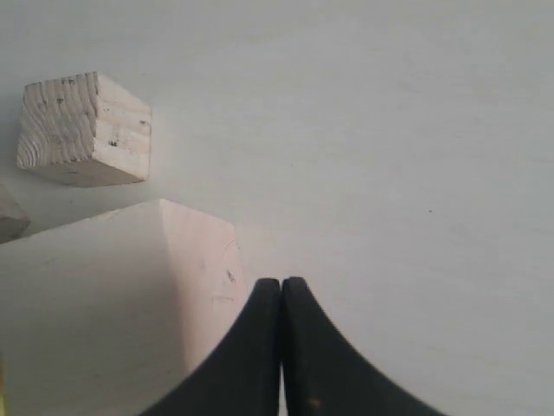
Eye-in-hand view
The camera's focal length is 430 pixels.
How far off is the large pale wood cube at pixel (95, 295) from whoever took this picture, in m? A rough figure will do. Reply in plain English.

Along the camera's viewing axis, the large pale wood cube at pixel (95, 295) is 0.17 metres out.

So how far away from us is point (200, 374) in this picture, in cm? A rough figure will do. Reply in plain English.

From the viewpoint of this photo, point (200, 374) is 7 centimetres away.

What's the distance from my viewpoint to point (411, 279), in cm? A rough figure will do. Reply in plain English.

Looking through the camera, point (411, 279) is about 21 centimetres away.

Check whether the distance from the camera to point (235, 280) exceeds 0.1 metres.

Yes

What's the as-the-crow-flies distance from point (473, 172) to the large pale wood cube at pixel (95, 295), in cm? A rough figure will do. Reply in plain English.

The distance separating point (473, 172) and the large pale wood cube at pixel (95, 295) is roughly 18 centimetres.

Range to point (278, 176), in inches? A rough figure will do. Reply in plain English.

Point (278, 176) is at a depth of 10 inches.

